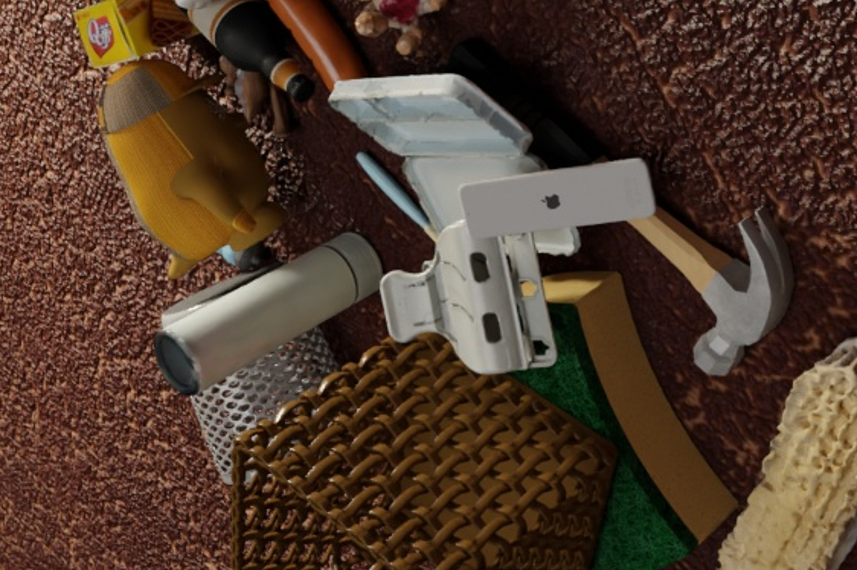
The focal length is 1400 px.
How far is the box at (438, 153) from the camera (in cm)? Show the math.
Edges: (336, 84), (576, 249)
Physical span across the line of sight ≈ 23.8 cm
Span in pixels = √((576 - 336)² + (249 - 84)²) = 291 px
Depth = focal length × physical span / span in pixels = 1400 × 23.8 / 291 = 114.5 cm
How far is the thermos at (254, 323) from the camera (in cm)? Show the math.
Edges: (159, 366), (372, 245)
Physical span across the line of sight ≈ 22.6 cm
Span in pixels = √((372 - 159)² + (366 - 245)²) = 245 px
Depth = focal length × physical span / span in pixels = 1400 × 22.6 / 245 = 129.1 cm
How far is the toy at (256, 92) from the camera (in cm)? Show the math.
Edges: (225, 57), (283, 136)
Physical span across the line of sight ≈ 9.3 cm
Span in pixels = √((283 - 225)² + (136 - 57)²) = 98 px
Depth = focal length × physical span / span in pixels = 1400 × 9.3 / 98 = 132.9 cm
